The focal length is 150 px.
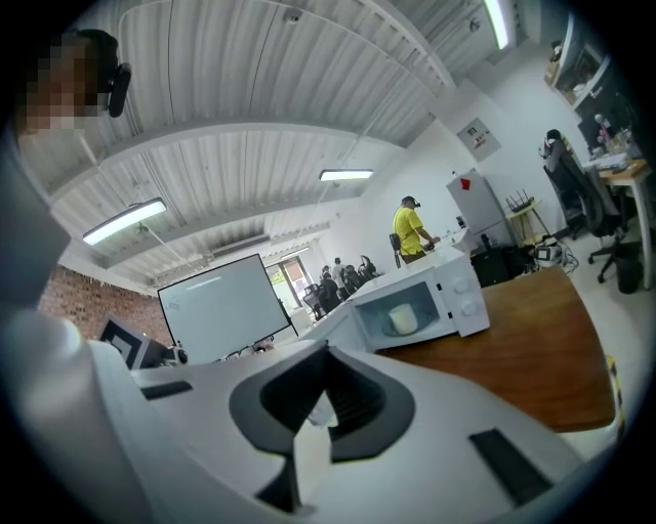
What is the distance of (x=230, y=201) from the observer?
218.6 centimetres

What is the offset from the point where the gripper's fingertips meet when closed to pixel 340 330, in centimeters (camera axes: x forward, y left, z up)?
(38.9, -5.2, -18.5)

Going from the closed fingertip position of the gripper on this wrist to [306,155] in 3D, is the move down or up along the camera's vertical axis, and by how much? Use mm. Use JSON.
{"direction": "up", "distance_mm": 1667}

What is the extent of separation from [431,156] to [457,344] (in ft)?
10.82

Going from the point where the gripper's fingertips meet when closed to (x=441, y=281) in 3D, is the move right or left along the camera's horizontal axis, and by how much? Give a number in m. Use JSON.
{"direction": "right", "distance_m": 0.331}

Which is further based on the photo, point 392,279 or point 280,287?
point 280,287

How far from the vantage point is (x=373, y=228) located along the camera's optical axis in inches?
153.63

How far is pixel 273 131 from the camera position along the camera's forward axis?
147.0cm

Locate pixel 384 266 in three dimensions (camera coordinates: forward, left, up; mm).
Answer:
(3961, -1521, -176)

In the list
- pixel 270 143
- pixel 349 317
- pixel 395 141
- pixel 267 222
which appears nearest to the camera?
pixel 349 317

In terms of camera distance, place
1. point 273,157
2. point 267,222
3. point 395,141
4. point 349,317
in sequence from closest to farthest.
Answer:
point 349,317 → point 273,157 → point 395,141 → point 267,222

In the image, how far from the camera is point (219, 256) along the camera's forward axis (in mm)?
2957

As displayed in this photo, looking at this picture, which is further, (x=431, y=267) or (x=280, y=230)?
(x=280, y=230)

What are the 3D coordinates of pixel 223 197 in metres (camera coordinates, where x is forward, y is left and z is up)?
(2.040, 1.606, 0.980)

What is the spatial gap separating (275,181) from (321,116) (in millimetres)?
1233

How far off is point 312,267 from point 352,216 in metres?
1.93

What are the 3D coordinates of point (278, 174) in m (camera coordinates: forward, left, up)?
(2.209, 0.781, 1.359)

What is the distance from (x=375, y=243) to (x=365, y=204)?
3.495ft

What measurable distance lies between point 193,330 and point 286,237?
11.312ft

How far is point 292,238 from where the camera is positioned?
436.9 centimetres

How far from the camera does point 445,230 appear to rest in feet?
8.37

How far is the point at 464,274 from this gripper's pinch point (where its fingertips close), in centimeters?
42.3

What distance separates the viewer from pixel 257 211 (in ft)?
8.71

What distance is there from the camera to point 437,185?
238.5 centimetres

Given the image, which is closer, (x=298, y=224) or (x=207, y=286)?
(x=207, y=286)

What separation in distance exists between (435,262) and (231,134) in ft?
6.92

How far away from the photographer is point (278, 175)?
2235 mm
